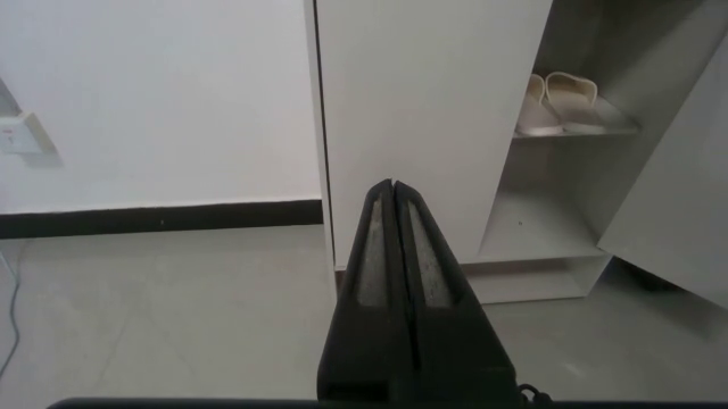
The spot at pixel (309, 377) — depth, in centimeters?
71.5
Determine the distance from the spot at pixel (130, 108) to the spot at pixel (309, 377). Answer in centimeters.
66.3
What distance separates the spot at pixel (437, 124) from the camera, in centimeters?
51.2
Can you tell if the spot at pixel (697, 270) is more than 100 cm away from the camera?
No
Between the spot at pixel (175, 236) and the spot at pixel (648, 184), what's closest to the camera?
spot at pixel (648, 184)
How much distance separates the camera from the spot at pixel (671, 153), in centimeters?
58.2
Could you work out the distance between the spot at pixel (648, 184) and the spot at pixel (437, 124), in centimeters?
39.8
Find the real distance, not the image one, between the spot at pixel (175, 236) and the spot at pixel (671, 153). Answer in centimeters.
105.3
